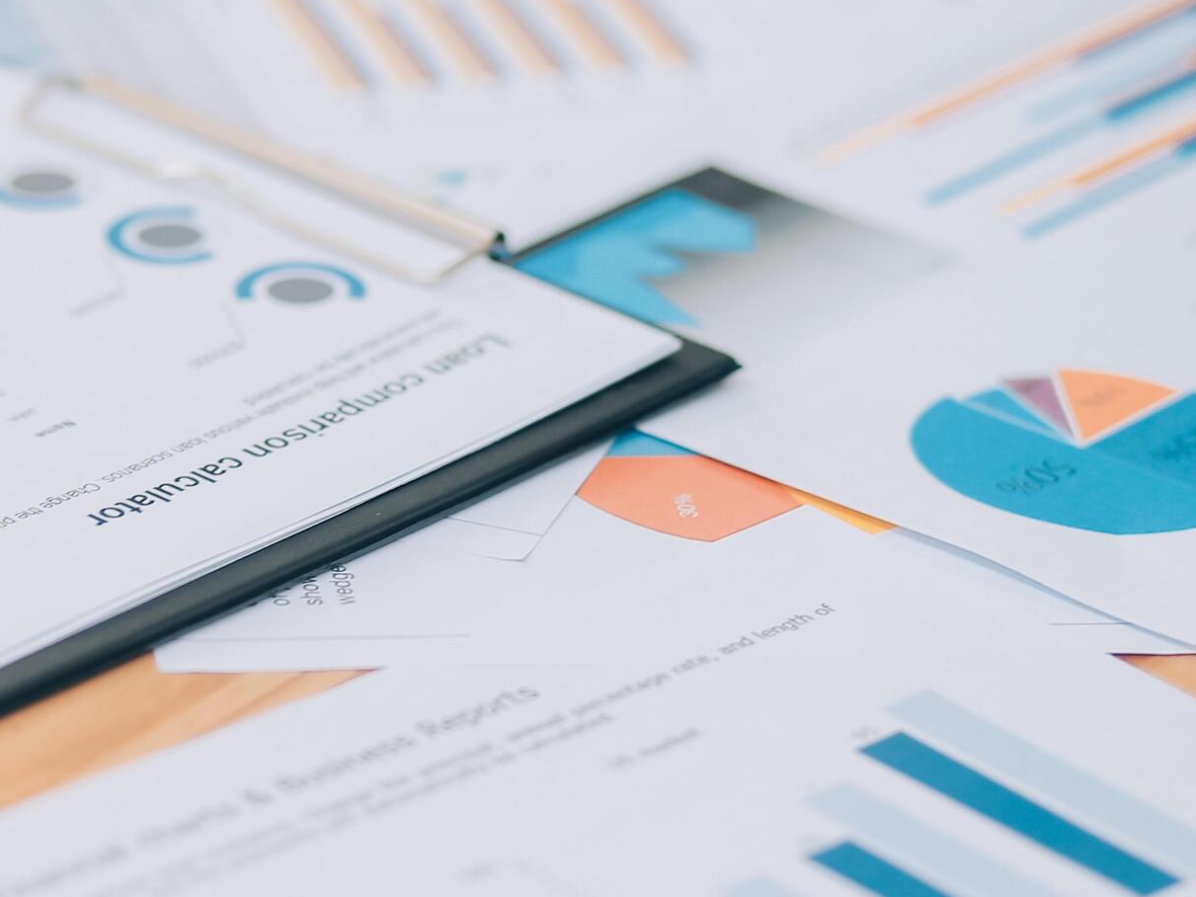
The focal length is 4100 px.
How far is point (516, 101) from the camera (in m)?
0.90
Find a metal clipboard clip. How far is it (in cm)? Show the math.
Position in the image: (257, 175)
Opposite edges: (31, 93), (483, 256)
Size in the image = √((483 − 31)² + (256 − 93)²) = 480 px
Physical size ≈ 9.8 cm
Distance = focal length × physical size ÷ size in the image = 4100 × 9.8 ÷ 480 = 83.7 cm
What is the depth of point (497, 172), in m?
0.87
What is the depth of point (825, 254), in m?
0.83
